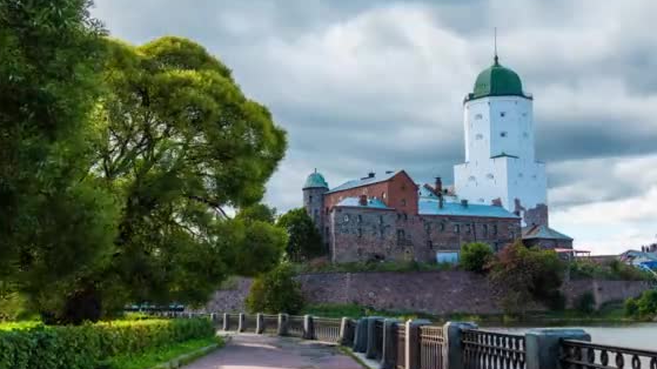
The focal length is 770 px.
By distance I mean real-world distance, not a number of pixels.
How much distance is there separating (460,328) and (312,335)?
60.2ft

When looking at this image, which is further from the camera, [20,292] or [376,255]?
[376,255]

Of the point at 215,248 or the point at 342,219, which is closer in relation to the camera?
the point at 215,248

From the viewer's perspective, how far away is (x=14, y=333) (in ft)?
27.8

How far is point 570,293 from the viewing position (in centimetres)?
6883

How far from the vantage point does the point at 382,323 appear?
1568 cm

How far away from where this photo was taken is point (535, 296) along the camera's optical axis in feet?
217

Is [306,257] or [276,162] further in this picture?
[306,257]

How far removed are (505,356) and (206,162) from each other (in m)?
15.6

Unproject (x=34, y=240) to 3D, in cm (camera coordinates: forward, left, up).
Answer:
(1190, 454, -86)

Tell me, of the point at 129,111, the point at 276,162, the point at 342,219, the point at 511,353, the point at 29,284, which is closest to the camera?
the point at 511,353

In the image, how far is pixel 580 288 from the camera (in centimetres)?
6957

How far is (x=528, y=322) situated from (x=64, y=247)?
53310mm

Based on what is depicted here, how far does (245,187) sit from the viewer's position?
22.2 m

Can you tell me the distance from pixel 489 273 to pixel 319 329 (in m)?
43.6

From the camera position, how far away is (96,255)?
44.3ft

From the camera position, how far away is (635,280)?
72.1 m

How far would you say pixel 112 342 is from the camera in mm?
13428

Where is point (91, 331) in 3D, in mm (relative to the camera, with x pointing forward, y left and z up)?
(11249, 3478, -2162)

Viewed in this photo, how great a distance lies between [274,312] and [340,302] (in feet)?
54.3

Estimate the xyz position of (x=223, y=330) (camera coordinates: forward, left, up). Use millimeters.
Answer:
(36422, 4973, -6959)

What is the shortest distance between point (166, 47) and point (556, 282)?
51.0 meters

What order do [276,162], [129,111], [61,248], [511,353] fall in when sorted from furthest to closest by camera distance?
[276,162] → [129,111] → [61,248] → [511,353]
